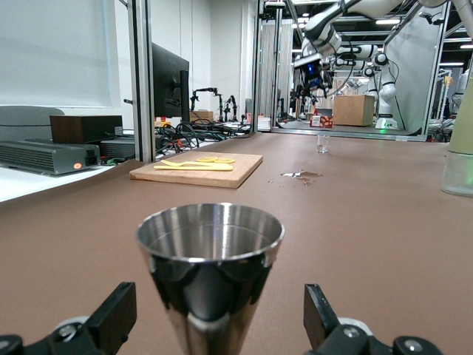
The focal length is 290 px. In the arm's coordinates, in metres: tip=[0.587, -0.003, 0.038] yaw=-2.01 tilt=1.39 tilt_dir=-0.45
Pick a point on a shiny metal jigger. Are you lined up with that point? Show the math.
Shiny metal jigger: pixel (210, 252)
Spot straight below the gripper: (221, 288)
Error right in the picture ≈ -0.007 m
Error up in the picture ≈ 0.005 m
Picture right, in the arm's axes = (cos(yaw), sin(yaw)) = (cos(-2.01), sin(-2.01)) = (-0.425, -0.905)
Picture up, in the arm's axes = (-sin(yaw), cos(yaw)) = (0.905, -0.425)
Move = error right * picture right + error up * picture up = -0.007 * (-0.425, -0.905) + 0.005 * (0.905, -0.425) = (0.007, 0.004) m
Target = tip + move = (0.587, -0.003) + (0.007, 0.004) = (0.594, 0.001) m
Distance to move = sqrt(0.007^2 + 0.004^2) = 0.008 m
Lined up (within 0.02 m)? 0.008 < 0.02, so yes
